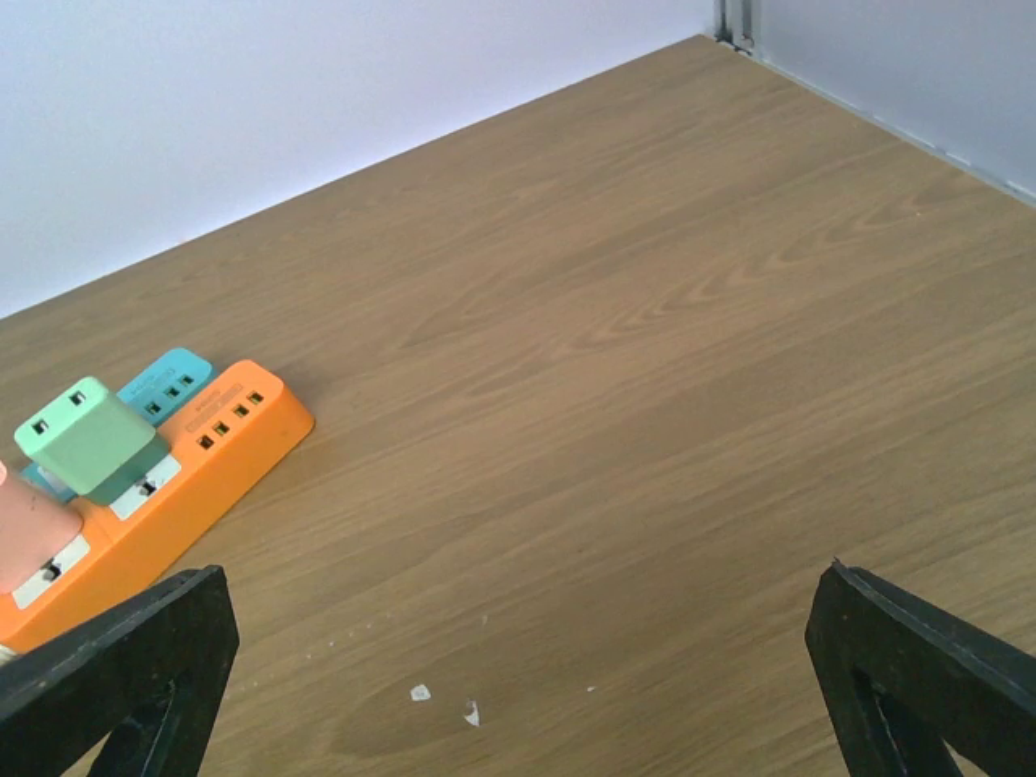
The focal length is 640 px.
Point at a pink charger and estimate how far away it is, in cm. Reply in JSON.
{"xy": [38, 526], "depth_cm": 27.0}
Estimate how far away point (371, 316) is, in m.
0.389
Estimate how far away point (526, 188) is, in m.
0.440
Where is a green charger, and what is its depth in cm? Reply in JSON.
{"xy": [88, 437], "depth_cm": 27.5}
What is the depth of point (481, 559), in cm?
26.0
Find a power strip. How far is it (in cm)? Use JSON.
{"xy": [243, 424], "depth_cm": 30.7}
